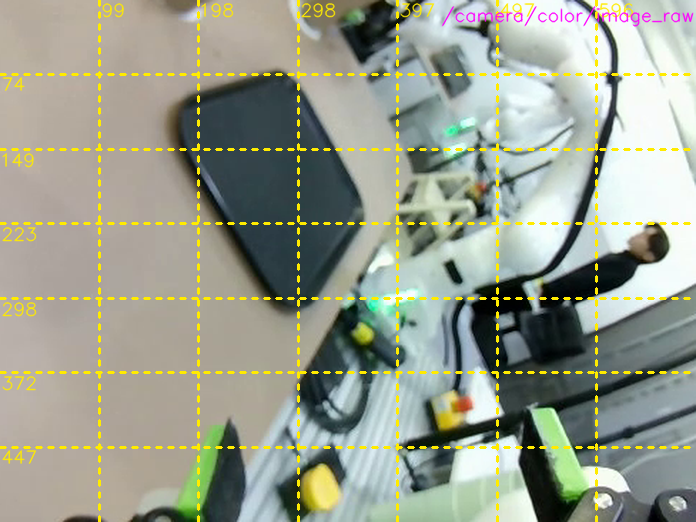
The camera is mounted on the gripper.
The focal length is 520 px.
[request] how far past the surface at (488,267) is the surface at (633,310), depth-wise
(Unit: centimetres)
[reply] The gap is 285.5 centimetres.
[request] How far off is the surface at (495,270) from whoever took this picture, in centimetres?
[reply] The depth is 104.2 centimetres.
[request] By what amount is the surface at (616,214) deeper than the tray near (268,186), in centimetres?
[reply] Approximately 299.5 centimetres.
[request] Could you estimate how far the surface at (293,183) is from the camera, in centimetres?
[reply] That's 67.1 centimetres.
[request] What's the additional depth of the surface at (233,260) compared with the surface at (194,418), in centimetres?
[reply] 11.9 centimetres farther.
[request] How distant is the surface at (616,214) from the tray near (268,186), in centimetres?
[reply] Best guess: 369.3 centimetres.
